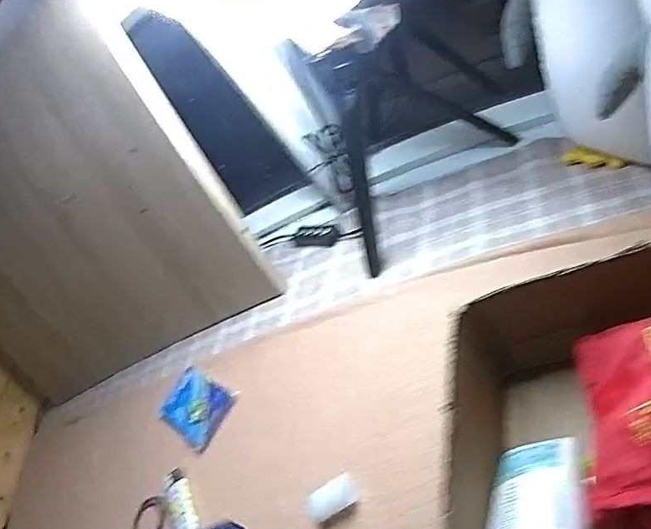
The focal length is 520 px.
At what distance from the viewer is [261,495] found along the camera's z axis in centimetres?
34.7

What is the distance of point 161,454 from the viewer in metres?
0.470

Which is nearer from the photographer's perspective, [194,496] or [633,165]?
[633,165]

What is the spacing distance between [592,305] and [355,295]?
0.234m

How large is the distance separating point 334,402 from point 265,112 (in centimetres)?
29.4

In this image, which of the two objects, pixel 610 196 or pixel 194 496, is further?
pixel 194 496

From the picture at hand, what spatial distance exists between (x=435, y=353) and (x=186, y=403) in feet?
0.891

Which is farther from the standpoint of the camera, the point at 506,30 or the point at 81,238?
the point at 81,238

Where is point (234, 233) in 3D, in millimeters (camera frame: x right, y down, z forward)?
(-88, -33, 497)

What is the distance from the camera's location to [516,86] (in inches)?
19.38

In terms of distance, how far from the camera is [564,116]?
1.239 feet

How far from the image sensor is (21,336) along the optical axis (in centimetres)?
71.7

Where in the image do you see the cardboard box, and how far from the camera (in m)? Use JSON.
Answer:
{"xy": [473, 401], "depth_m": 0.238}

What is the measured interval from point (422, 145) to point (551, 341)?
1.075 ft

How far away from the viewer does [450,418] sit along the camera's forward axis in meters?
0.217

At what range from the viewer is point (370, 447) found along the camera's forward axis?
1.033 feet

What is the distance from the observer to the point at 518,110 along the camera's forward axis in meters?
0.482

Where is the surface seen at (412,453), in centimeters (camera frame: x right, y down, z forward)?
(5.1, 11.3, 29.2)
